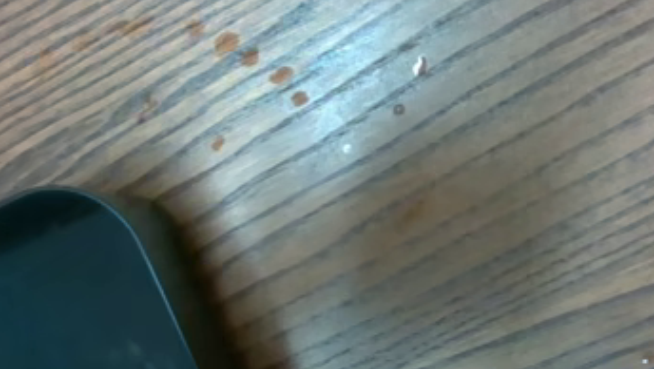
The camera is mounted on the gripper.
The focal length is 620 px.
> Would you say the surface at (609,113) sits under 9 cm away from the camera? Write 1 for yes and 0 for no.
0
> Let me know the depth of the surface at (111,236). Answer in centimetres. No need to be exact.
20 cm.
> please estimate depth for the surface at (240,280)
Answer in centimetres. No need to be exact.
20 cm.
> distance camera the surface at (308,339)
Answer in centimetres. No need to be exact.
20 cm.
